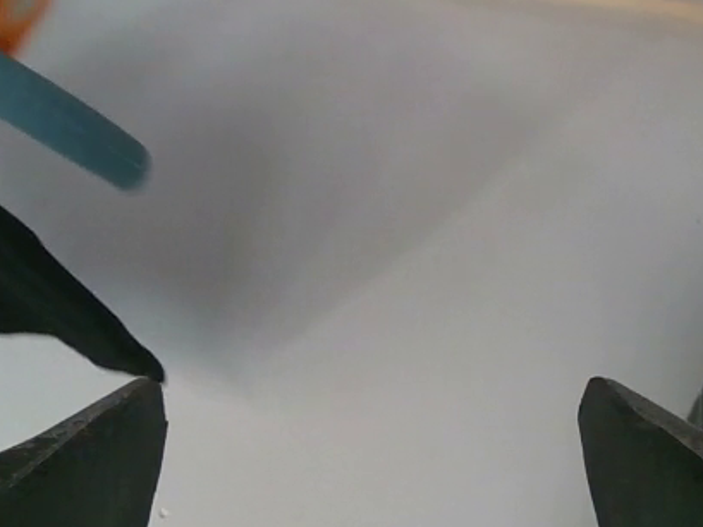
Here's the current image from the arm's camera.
Q: I need to know if pixel (196, 325) is closer than 33 inches to the camera. Answer yes or no.
A: Yes.
Q: Looking at this photo, would you say pixel (487, 7) is nearer to the camera than pixel (181, 443)? Answer yes or no.
A: No.
Q: Pixel (473, 196) closer than 37 inches to the lens? Answer yes or no.
A: Yes.
